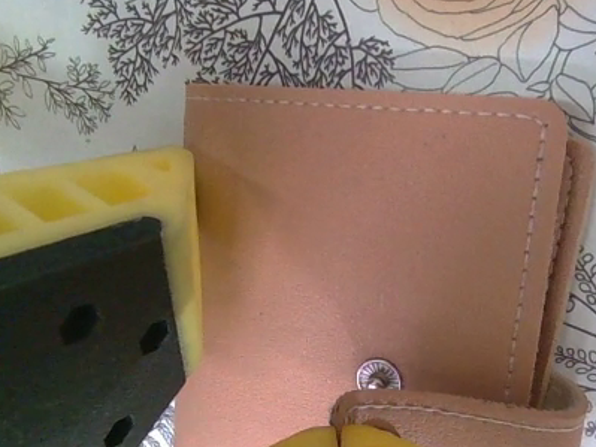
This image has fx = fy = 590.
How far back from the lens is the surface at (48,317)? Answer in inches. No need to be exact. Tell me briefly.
The surface at (48,317) has a depth from the camera of 3 in.
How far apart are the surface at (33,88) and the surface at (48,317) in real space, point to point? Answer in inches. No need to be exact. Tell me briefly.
The distance from the surface at (33,88) to the surface at (48,317) is 4 in.
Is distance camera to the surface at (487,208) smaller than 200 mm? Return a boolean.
true
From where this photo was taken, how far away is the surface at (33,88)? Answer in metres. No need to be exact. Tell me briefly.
Measured from the camera, the surface at (33,88) is 0.16 m away.
